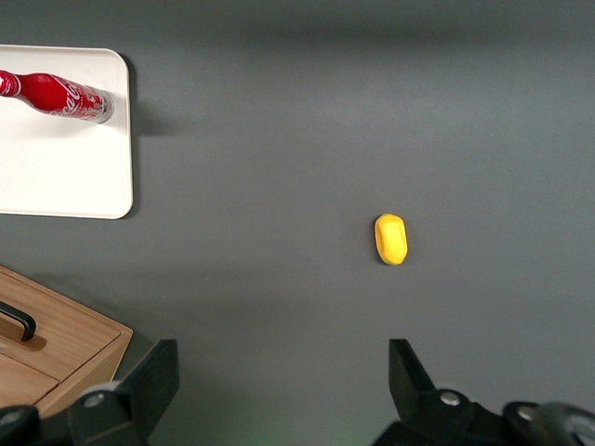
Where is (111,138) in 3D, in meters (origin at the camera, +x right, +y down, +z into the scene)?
(-0.312, -0.138, 0.581)

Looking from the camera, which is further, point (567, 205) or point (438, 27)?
point (567, 205)

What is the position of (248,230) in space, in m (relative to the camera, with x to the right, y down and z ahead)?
(-0.089, 0.013, 0.602)

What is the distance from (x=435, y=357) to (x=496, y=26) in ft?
1.79

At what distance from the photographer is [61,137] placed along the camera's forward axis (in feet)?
1.91

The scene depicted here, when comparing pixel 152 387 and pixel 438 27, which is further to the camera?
pixel 438 27

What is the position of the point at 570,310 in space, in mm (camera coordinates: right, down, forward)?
(460, 150, 608)

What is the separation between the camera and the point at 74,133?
581mm

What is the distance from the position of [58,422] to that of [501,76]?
65.2cm

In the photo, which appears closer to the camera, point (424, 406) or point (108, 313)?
point (424, 406)

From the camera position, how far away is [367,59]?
0.55 m

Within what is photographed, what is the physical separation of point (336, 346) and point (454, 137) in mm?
403

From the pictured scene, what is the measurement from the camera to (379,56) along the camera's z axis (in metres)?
0.55

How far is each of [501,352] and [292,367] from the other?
0.37 m

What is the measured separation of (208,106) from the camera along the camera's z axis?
56.9cm

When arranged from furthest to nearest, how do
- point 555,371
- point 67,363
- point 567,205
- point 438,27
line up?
1. point 555,371
2. point 567,205
3. point 438,27
4. point 67,363

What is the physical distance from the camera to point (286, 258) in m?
0.61

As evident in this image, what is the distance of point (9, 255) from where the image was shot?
0.62m

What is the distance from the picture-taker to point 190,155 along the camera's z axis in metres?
0.58

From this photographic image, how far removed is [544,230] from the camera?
1.927 feet

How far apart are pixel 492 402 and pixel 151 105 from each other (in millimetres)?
783

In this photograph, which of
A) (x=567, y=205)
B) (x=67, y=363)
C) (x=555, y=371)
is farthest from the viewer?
(x=555, y=371)

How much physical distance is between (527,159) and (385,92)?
0.830 feet
